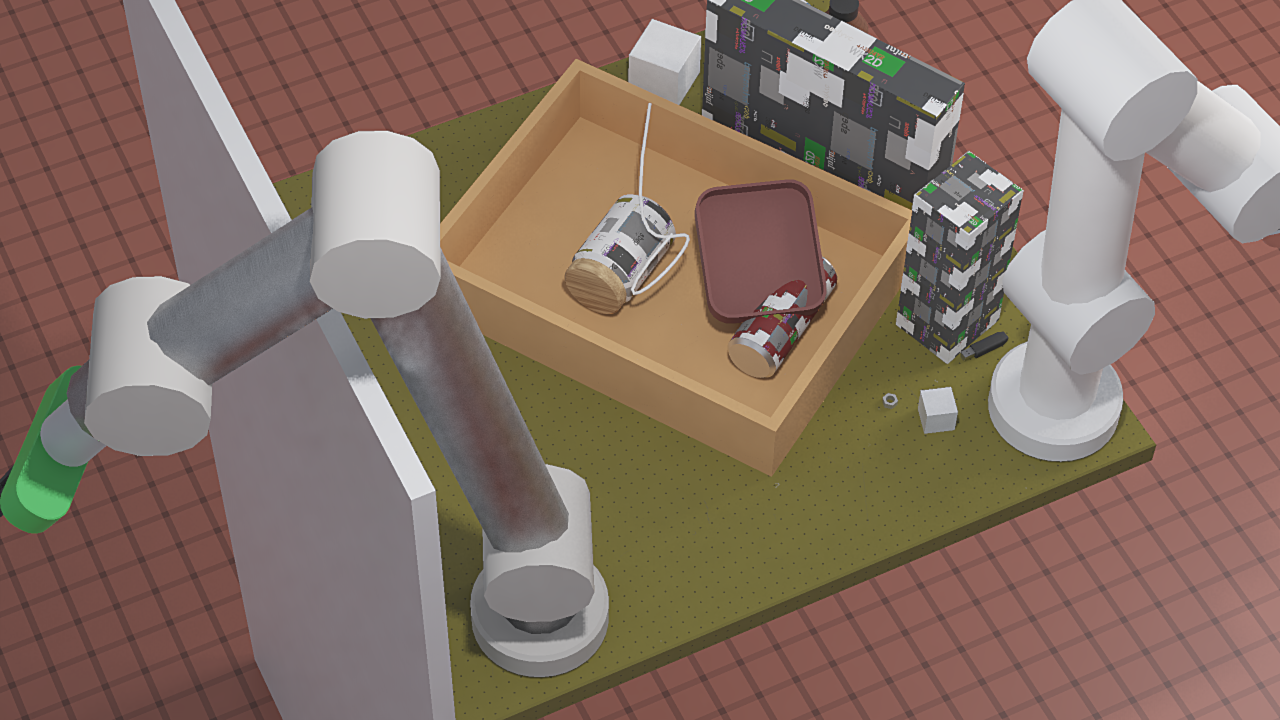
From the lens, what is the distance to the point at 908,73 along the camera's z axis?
267.7 cm

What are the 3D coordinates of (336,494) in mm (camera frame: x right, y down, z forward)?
(-267, 118, 2447)

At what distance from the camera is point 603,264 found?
8.843 ft

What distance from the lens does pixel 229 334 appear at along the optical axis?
2085 millimetres

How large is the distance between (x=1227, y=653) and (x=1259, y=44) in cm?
107.0

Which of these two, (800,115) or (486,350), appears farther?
(800,115)

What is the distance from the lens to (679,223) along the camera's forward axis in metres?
2.810

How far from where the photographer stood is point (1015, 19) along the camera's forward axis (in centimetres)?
421.1

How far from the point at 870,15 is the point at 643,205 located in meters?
1.563

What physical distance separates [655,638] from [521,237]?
0.482 metres

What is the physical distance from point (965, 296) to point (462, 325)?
66.4cm

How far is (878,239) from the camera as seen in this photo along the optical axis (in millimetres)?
2773

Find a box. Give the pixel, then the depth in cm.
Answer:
(829, 95), 272.1 cm

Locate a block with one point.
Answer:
[665,61]

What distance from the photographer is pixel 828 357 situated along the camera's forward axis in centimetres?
263.0

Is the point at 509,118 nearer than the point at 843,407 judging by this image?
No

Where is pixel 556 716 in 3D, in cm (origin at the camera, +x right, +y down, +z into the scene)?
(-10.5, 44.8, 349.7)

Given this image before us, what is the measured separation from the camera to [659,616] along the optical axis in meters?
2.541

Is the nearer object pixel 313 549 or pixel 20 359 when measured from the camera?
pixel 313 549
